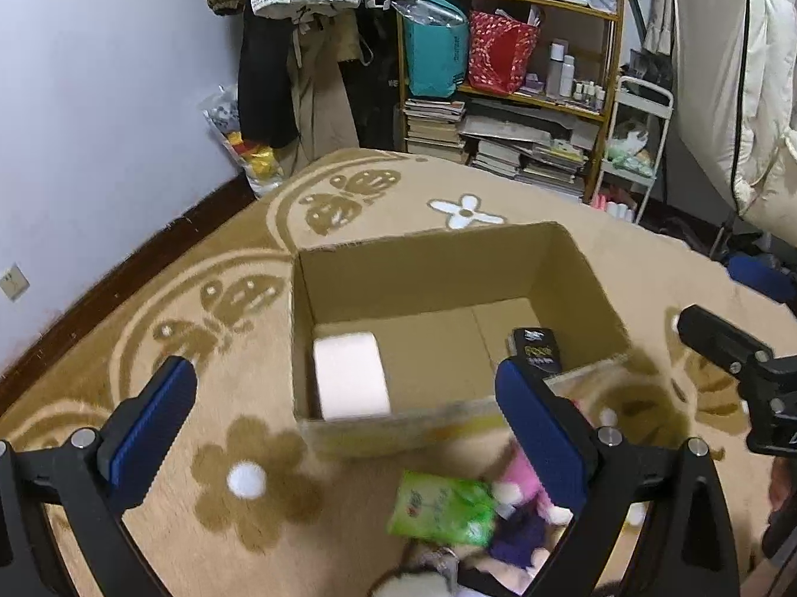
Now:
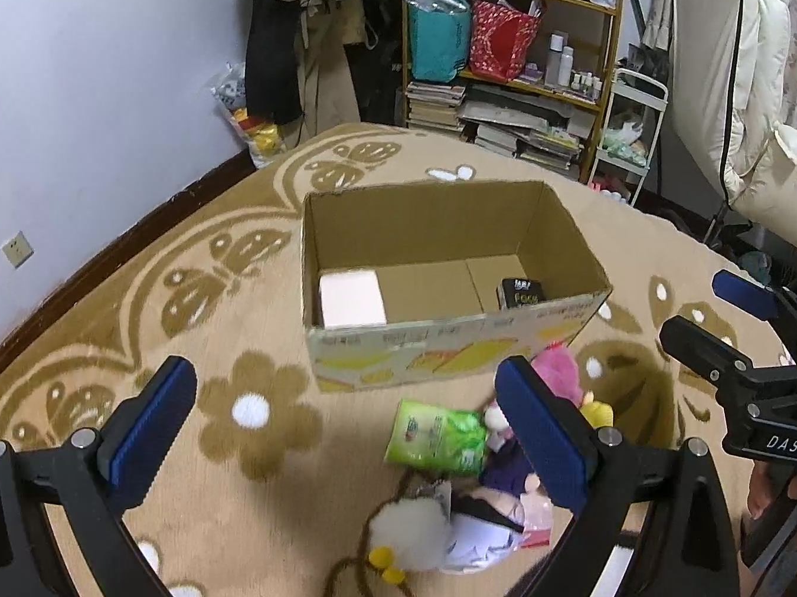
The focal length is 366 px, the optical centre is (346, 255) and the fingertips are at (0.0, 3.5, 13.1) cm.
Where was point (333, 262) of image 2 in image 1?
[329, 316]
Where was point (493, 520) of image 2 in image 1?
[499, 595]
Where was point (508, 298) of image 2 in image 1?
[518, 349]
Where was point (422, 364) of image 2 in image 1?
[426, 436]
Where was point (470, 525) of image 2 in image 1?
out of view
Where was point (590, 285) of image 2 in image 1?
[610, 343]
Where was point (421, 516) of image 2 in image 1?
[425, 590]
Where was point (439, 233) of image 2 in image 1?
[443, 284]
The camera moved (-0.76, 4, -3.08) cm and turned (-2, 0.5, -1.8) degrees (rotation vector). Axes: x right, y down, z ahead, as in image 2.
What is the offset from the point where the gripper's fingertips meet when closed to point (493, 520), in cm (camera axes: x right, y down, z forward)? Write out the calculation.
Same point in image 1: (499, 595)
Lens distortion: too large to triangulate
Depth by eye ~ 17.9 cm
Right of the camera ~ 9.7 cm
Down from the camera ~ 17.5 cm
Offset = (right, down, depth) - fingertips = (9.7, 17.5, 17.9) - (0.0, 3.5, 13.1) = (9.7, 14.0, 4.8) cm
Between the fingers? no
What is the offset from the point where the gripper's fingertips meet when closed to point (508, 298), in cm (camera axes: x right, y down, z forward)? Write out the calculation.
Same point in image 1: (518, 349)
Lens distortion: too large to triangulate
Depth by eye ~ 33.4 cm
Right of the camera ~ 16.0 cm
Down from the camera ~ 4.3 cm
Offset = (right, down, depth) - fingertips = (16.0, 4.3, 33.4) - (0.0, 3.5, 13.1) = (16.0, 0.8, 20.3) cm
Between the fingers? no
